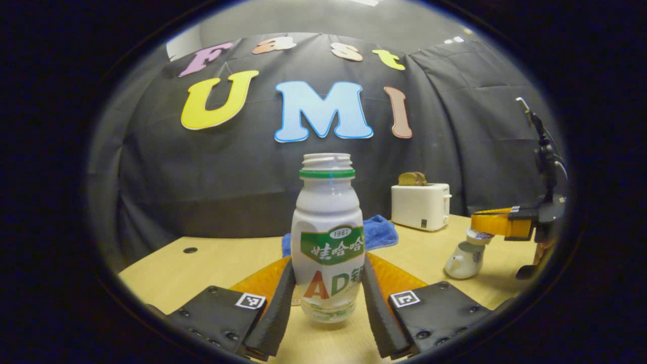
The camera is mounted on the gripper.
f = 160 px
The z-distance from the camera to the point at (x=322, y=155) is 98 millimetres.
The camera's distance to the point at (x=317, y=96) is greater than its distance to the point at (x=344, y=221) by 458 millimetres.
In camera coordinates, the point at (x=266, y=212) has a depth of 535 millimetres.
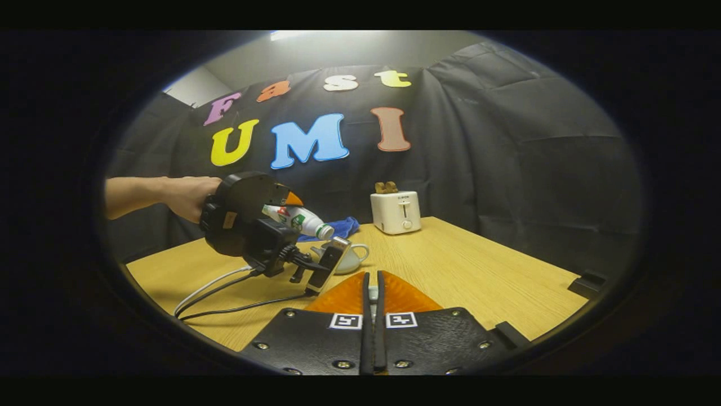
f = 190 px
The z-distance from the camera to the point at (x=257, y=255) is 195 millimetres.
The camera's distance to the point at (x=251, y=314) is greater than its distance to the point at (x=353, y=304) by 85 millimetres.
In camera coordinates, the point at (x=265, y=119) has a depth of 728 millimetres.
